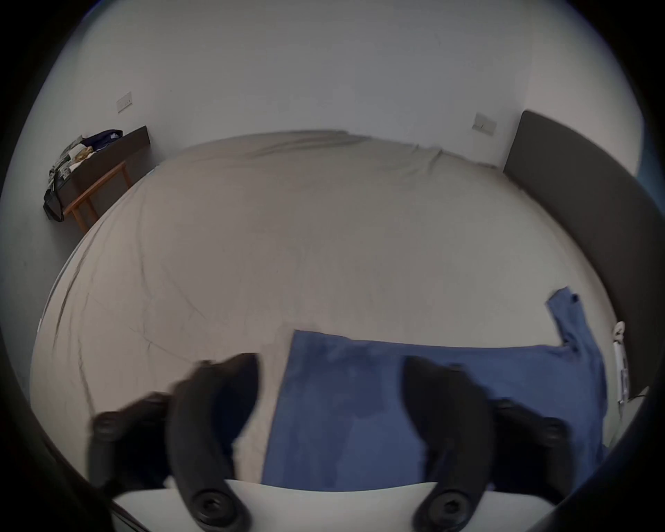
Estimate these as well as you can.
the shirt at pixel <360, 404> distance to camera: 154mm
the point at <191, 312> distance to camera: 204mm
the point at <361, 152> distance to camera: 630mm
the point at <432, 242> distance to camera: 314mm
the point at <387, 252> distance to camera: 289mm
